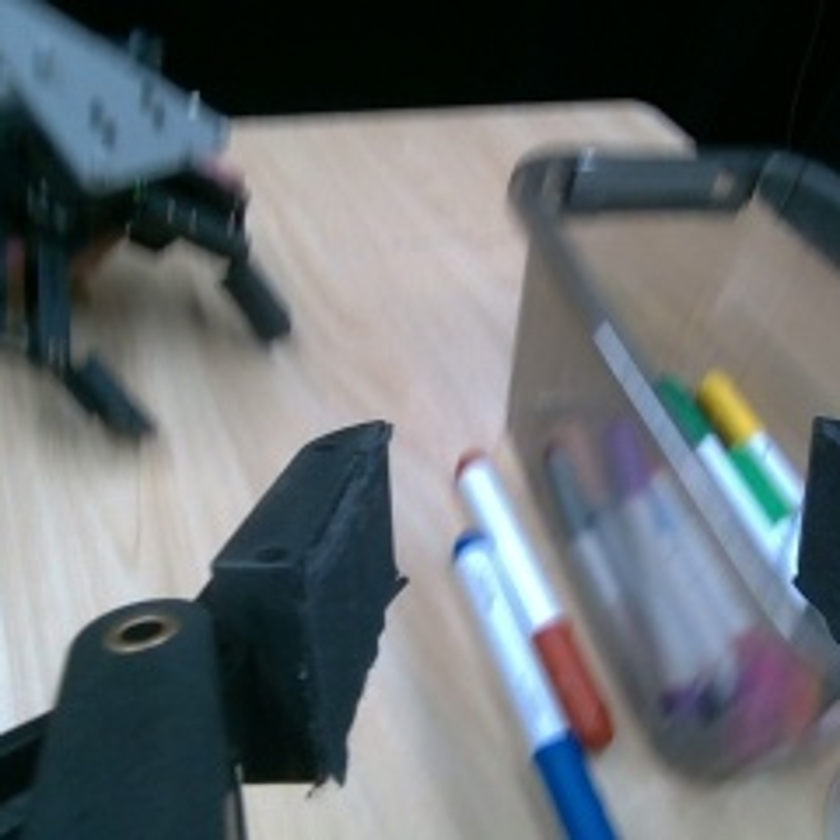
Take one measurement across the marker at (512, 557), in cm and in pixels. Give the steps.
Physical span ≈ 13.4 cm
Edges: (463, 455), (604, 744)
Apparent span = √((604 - 463)² + (744 - 455)²) = 322 px
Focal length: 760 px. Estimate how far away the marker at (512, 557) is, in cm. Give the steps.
Distance = focal length × physical span / apparent span = 760 × 13.4 / 322 = 31.6 cm
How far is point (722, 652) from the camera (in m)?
0.227
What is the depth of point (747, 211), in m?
0.357
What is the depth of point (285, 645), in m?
0.066
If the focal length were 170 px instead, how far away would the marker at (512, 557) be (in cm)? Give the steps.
Distance = focal length × physical span / apparent span = 170 × 13.4 / 322 = 7.1 cm
